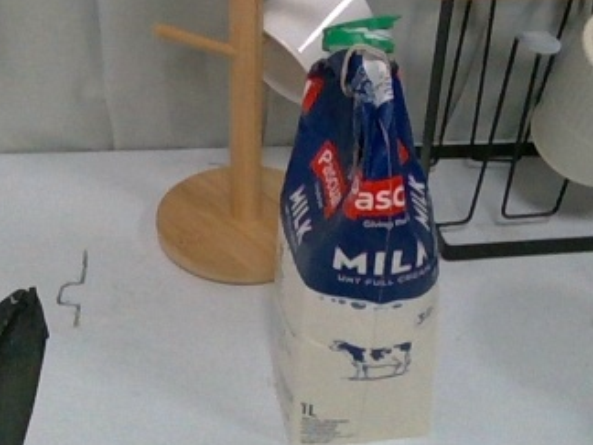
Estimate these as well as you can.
forward gap from the jaw tips along the tool axis to the milk (mm): 162
the milk offset from gripper (L/R) (mm; use signs: + is left): -29
